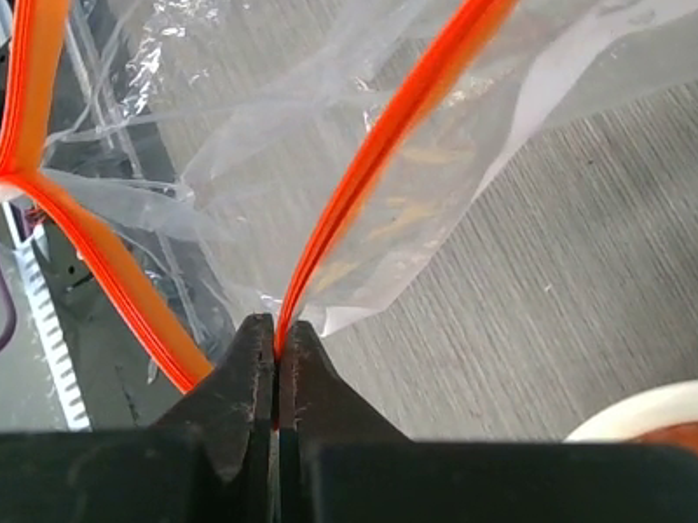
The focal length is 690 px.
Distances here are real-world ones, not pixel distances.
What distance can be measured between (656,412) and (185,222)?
0.292m

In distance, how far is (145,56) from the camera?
0.440m

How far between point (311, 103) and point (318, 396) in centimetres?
30.2

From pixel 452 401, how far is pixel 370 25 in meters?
0.199

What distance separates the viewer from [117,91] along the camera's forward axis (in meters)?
0.452

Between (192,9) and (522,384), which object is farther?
(192,9)

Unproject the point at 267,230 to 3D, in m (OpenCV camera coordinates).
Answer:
(-0.048, -0.018, 0.394)

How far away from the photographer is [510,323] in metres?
0.330

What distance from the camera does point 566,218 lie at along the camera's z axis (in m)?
0.317

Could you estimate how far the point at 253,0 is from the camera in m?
0.397

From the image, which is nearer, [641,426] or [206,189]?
[641,426]

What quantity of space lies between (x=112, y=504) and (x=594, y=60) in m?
0.317

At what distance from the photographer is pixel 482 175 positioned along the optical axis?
1.089 feet

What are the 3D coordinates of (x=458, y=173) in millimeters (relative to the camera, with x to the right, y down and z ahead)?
(52, -42, 332)

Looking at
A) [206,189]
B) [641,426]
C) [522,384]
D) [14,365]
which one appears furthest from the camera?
[14,365]

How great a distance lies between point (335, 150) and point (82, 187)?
0.197 m

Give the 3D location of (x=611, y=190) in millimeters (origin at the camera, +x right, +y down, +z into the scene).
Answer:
(115, -31, 308)

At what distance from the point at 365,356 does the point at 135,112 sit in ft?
0.744

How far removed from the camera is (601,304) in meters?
0.311

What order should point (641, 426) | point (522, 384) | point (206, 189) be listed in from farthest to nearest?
1. point (206, 189)
2. point (522, 384)
3. point (641, 426)

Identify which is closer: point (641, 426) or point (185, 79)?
point (641, 426)

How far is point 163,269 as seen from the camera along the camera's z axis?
43.1cm

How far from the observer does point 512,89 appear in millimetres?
319
